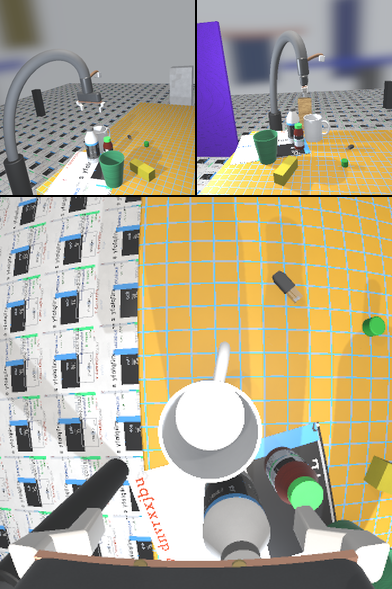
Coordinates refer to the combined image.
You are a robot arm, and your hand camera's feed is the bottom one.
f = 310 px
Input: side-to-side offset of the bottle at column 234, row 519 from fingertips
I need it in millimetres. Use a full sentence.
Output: Centering the tool tip on the bottle at column 234, row 519 calls for a sideways translation of 25 millimetres right.
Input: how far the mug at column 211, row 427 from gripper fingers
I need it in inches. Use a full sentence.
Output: From the fingertips, the distance to the mug at column 211, row 427 comes to 8.1 inches.
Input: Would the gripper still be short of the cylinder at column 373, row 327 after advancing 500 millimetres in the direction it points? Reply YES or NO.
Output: NO
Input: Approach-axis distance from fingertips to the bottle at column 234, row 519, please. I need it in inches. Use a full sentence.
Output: The fingertips would come level with the bottle at column 234, row 519 after a forward move of 3.3 inches.
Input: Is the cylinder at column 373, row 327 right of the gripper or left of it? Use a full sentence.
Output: With the gripper as reference, the cylinder at column 373, row 327 sits to the right.
